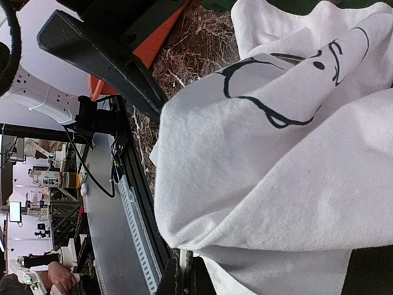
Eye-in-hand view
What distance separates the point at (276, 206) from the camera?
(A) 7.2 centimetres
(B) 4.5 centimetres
A
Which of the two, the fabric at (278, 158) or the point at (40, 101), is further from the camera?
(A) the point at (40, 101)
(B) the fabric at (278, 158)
A
